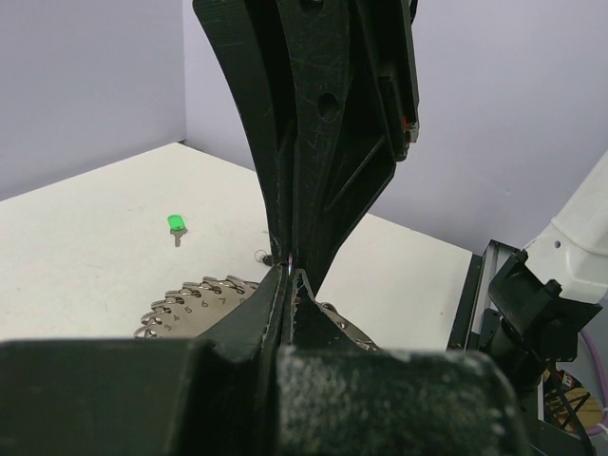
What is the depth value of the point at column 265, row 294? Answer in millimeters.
110
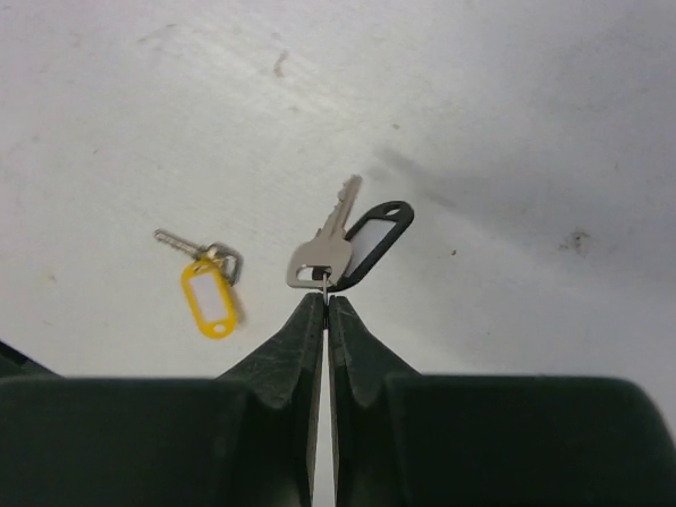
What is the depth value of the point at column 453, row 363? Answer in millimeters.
241
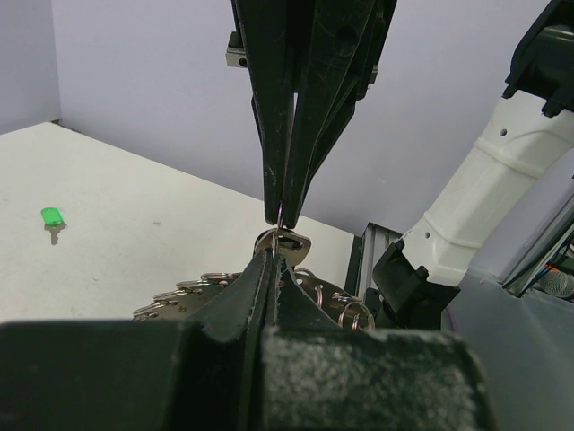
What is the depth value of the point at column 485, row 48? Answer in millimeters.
535
